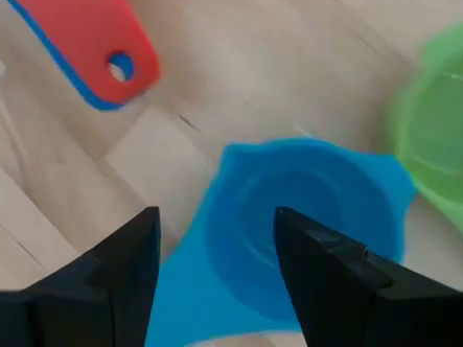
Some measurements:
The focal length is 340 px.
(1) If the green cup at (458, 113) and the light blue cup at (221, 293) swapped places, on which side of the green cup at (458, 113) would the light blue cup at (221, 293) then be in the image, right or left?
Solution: right
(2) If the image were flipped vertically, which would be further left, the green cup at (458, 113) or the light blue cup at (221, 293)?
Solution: the light blue cup
